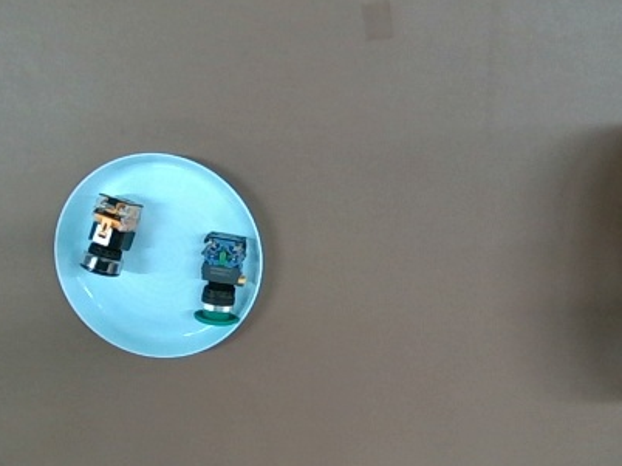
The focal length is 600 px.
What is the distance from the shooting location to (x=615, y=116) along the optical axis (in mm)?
507

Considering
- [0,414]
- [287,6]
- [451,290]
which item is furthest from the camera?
[0,414]

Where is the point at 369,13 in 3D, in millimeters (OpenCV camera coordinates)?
(47, -179, 498)

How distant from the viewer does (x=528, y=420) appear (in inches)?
21.95

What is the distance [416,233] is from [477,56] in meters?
0.155

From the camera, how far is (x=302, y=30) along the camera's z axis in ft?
1.648

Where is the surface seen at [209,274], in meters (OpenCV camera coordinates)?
(-0.086, 0.036, 0.510)

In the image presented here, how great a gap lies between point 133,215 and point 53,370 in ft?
0.598

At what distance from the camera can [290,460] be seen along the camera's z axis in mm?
573

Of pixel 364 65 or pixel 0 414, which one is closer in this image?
pixel 364 65

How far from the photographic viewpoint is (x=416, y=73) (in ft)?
1.660

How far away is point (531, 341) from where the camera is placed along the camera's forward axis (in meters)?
0.544

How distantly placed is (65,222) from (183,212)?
0.101 m

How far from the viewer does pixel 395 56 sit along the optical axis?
504 mm

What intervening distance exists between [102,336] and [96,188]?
0.133 meters

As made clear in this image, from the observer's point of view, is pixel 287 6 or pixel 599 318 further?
pixel 599 318

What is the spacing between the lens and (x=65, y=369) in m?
0.563

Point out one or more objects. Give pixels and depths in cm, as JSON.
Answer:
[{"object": "orange switch", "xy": [113, 237], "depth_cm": 50.1}, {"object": "blue plate", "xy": [160, 294], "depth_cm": 54.3}]
